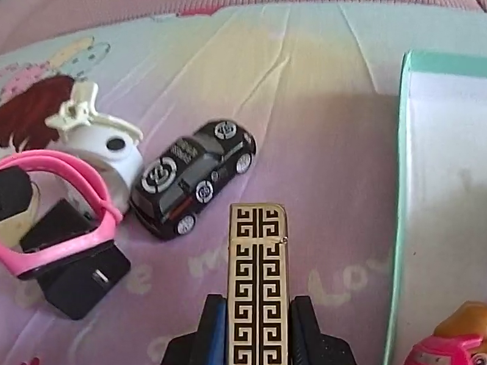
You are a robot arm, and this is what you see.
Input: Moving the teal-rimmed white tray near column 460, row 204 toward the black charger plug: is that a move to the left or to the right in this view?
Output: left
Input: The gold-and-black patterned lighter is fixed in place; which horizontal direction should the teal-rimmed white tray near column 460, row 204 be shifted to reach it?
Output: left
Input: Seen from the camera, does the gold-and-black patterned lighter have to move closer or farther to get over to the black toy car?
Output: farther
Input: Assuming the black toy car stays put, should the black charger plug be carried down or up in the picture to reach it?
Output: up
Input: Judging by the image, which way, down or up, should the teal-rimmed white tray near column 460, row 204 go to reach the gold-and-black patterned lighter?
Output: down
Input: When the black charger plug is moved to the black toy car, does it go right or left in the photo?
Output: right
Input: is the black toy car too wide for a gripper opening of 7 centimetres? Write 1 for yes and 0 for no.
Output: 0
